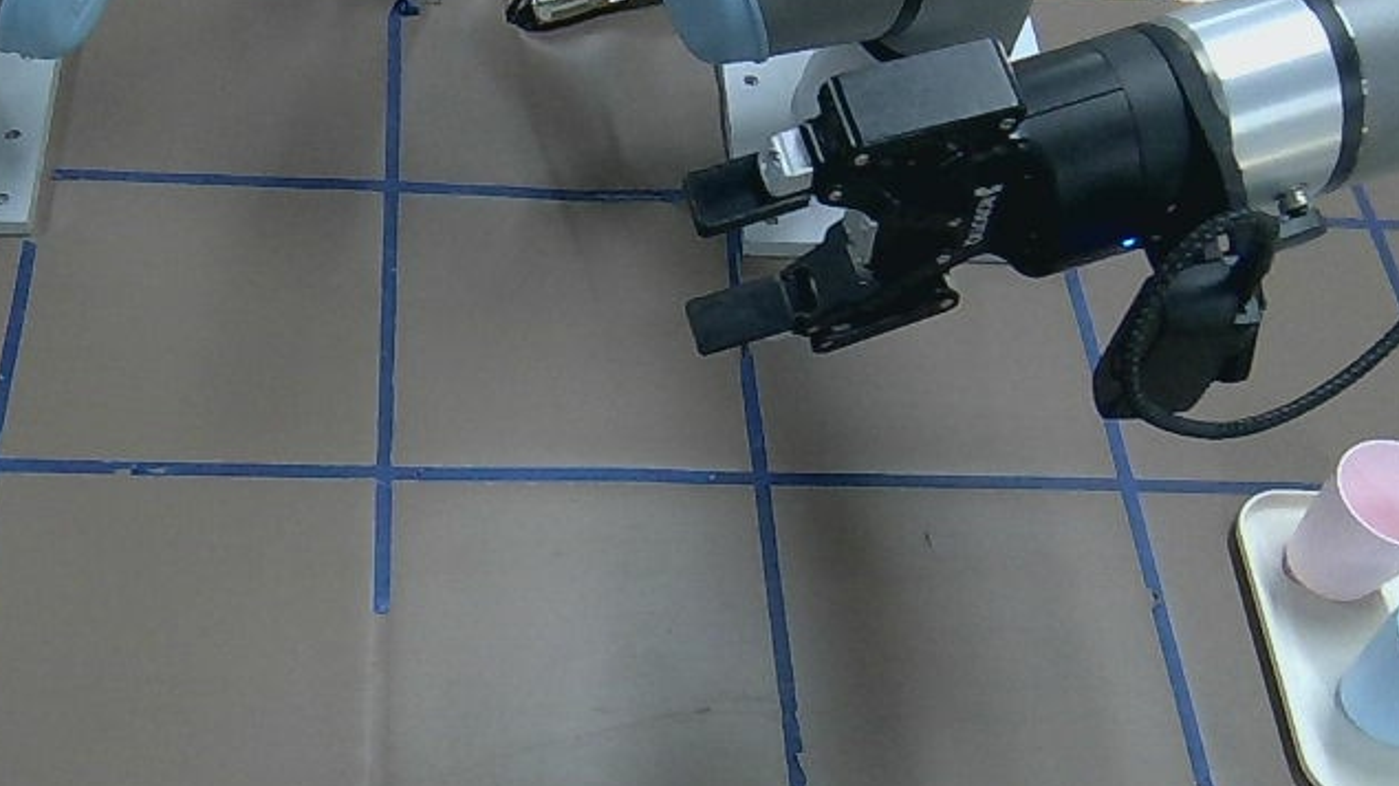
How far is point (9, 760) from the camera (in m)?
0.864
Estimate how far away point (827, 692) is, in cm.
90.7
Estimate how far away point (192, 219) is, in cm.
106.4
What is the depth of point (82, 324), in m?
1.019
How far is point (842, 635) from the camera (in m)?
0.932
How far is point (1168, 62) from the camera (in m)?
0.508
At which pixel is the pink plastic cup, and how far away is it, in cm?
(1382, 507), 93.9 cm
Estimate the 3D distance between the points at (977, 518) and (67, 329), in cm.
60.5
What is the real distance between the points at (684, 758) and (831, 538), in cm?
18.2
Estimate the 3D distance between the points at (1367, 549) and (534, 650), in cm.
49.3
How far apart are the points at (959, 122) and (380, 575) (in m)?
0.525
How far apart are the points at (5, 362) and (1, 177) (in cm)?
15.6
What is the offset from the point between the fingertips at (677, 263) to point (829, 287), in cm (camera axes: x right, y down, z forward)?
5.9, 0.3, 2.7
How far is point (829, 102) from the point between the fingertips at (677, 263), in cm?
8.8
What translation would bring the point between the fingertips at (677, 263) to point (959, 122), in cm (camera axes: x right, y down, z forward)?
8.0, -2.9, -6.6
